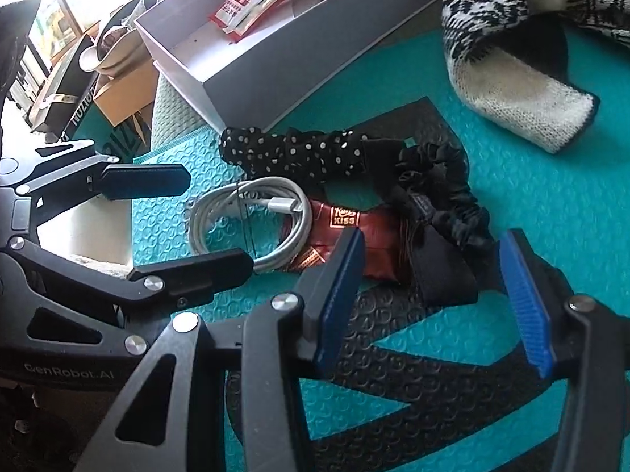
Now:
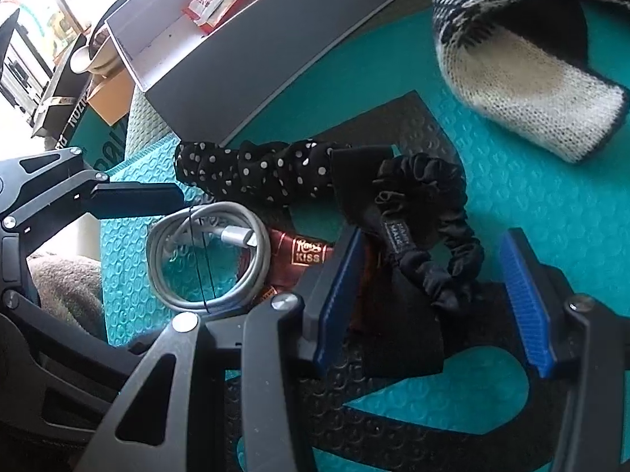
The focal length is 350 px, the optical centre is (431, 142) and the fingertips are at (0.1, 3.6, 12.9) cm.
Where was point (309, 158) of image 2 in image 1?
[347, 142]
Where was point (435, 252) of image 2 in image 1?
[452, 213]
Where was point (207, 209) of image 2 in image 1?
[255, 183]
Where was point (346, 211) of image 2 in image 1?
[376, 186]
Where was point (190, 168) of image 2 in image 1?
[239, 148]
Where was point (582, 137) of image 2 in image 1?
[560, 132]
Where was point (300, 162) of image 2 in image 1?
[339, 145]
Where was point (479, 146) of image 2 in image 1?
[479, 139]
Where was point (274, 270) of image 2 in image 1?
[314, 233]
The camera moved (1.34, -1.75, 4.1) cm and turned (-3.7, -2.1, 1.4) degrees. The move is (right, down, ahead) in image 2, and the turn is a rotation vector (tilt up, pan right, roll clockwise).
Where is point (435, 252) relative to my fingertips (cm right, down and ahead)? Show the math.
In image 1: (452, 213)
Lens distortion: small
With the camera's turn undone = (452, 213) rotated by (3.7, 2.1, -1.4) degrees = (466, 189)
Disparity in y = 189 - 252 = -63 px
Pixels from centre = 189 - 142 = 47 px
Depth = (focal length * move down - pixels from centre * move ahead) / disparity = (350 * (-1.75) - 47 * 4.1) / (-63) = (-612.5 - 192.7) / (-63) = -805.2 / (-63) = 12.8 cm
Right of the camera: about 0.2 cm
Down from the camera: about 4.2 cm
Offset = (right, down, depth) - fingertips = (0.2, 4.2, 12.8) - (0.1, 3.6, 12.9) = (0.1, 0.6, -0.1) cm
Is that point where the fingertips would close? yes
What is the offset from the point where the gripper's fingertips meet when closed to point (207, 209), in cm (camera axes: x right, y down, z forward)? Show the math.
In image 1: (255, 183)
Lens distortion: too large to triangulate
Depth by eye: about 13.1 cm
Right of the camera: about -10.0 cm
Down from the camera: about 3.0 cm
Offset = (right, down, depth) - fingertips = (-10.0, 3.0, 13.1) - (0.1, 3.6, 12.9) = (-10.1, -0.6, 0.2) cm
Is that point where the fingertips would close? no
